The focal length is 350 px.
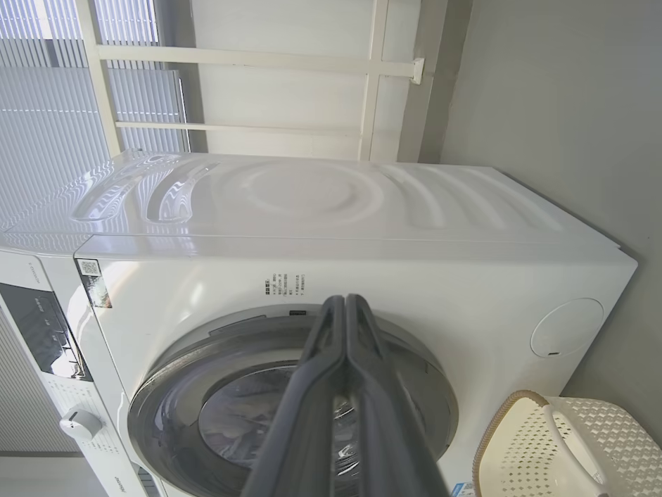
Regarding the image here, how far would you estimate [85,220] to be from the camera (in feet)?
1.318

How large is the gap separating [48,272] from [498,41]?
94.8 cm

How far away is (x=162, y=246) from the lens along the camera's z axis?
36.8 cm

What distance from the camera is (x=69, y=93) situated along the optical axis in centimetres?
108.6

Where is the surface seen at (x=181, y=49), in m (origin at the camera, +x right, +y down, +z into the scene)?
(-0.412, -0.549, 0.940)

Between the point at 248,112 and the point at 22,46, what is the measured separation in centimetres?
71.6

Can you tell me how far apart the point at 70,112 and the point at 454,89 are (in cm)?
122.2

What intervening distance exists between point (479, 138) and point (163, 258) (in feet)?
2.673

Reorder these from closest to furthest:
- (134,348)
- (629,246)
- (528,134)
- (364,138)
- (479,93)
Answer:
1. (134,348)
2. (629,246)
3. (528,134)
4. (479,93)
5. (364,138)

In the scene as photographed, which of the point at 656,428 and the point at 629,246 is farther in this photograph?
the point at 629,246

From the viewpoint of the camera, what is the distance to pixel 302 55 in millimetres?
1018

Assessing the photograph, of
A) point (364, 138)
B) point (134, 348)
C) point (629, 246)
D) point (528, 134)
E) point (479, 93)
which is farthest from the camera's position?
point (364, 138)

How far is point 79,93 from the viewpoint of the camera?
1.090m

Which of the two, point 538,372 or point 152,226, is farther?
point 538,372

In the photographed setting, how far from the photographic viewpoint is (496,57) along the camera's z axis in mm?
793

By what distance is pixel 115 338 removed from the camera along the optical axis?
394mm

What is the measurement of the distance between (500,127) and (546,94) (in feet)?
0.499

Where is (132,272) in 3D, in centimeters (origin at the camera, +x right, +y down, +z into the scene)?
(-20.6, 2.6, 35.6)

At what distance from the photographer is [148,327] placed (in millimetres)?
387

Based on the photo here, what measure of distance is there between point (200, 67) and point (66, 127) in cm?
51.6

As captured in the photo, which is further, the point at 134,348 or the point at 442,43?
the point at 442,43

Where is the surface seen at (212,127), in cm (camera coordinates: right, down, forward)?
(-38.3, -39.0, 111.3)

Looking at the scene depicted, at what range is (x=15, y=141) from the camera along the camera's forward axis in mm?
1137
